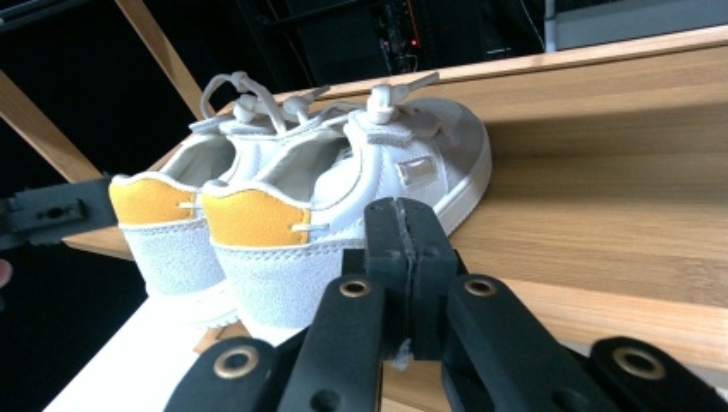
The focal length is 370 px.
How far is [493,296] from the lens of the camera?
7.0cm

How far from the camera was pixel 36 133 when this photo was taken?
28.2cm

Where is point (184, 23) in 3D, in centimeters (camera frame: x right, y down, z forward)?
(-63.6, -64.9, 131.7)

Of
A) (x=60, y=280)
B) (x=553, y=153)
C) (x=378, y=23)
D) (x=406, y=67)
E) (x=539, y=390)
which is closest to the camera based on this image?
(x=539, y=390)

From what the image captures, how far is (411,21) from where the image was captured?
194.2cm

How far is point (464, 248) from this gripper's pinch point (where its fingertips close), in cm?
6.3

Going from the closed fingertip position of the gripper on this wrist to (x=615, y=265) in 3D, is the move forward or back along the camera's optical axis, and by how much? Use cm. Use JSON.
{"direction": "forward", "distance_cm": 2.1}

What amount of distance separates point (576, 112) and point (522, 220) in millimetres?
92

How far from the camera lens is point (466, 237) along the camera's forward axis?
16.8 centimetres

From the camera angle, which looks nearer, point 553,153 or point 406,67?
point 553,153

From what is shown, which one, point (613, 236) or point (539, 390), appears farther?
point (613, 236)

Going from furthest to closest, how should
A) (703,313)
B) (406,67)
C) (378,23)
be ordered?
(406,67), (378,23), (703,313)

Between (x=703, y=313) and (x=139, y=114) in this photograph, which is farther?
(x=139, y=114)

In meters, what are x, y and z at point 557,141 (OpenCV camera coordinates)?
(0.103, -0.034, 0.199)

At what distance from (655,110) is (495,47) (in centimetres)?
213.3

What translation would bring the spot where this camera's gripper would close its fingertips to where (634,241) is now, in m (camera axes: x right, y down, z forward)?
(0.093, 0.007, 0.026)

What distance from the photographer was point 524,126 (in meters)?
0.218

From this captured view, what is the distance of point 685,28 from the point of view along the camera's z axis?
53.16 inches

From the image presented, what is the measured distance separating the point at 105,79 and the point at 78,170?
969 millimetres

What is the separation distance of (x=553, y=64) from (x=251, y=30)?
1.341 m

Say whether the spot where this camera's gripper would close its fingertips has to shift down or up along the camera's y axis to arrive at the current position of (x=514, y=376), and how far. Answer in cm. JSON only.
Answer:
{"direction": "down", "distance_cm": 1.7}

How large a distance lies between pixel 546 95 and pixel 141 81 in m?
1.256

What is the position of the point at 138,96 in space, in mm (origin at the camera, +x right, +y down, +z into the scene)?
(-695, -335, 1144)

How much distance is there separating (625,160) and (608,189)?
0.022 m

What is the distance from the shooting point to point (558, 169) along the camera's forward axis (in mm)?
182

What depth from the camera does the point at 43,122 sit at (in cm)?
28.6

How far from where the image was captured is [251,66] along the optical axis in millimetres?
1479
